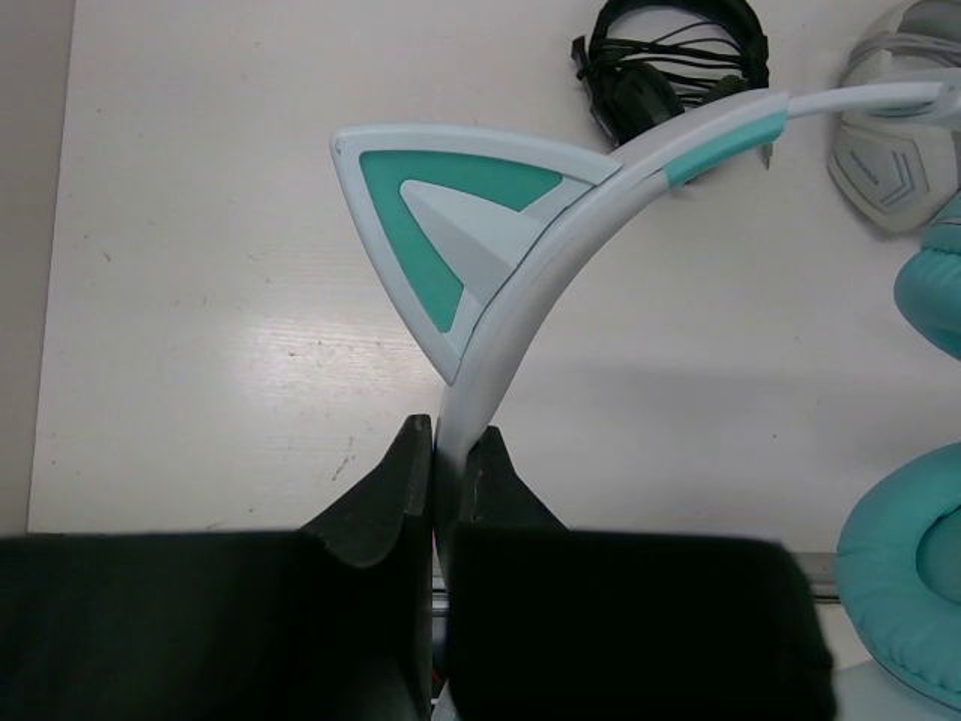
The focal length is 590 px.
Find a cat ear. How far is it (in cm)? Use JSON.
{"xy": [452, 203], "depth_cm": 10.7}
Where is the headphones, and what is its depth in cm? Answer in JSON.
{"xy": [635, 96], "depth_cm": 48.5}
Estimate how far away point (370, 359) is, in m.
0.522
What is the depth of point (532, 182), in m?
0.106
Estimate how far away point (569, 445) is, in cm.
52.7
